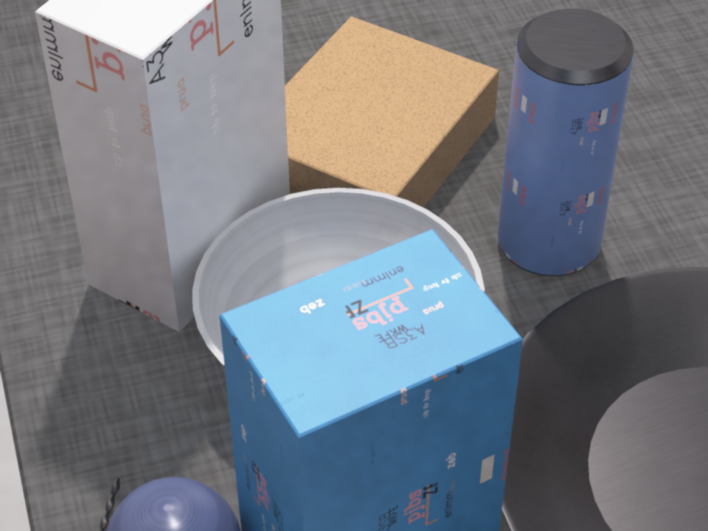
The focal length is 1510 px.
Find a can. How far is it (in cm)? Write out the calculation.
Location: (563, 139)
Edge pixels: (508, 133), (617, 151)
Size in the image = √((617 − 508)² + (151 − 133)²) = 110 px
Actual size ≈ 5.2 cm
Depth = focal length × actual size ÷ size in the image = 1510 × 5.2 ÷ 110 = 71.4 cm
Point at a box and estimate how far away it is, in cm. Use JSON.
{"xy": [164, 133], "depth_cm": 65.2}
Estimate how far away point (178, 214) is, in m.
0.691
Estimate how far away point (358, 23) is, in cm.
84.9
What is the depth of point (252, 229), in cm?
74.2
